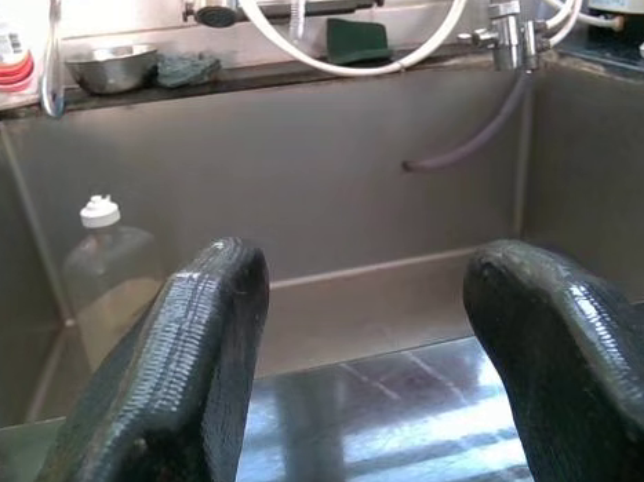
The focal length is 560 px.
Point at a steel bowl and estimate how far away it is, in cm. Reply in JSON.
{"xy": [112, 70], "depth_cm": 48.6}
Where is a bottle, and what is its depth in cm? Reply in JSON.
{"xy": [112, 273], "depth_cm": 45.2}
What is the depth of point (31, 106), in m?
0.483
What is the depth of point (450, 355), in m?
0.127
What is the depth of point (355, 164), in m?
0.566
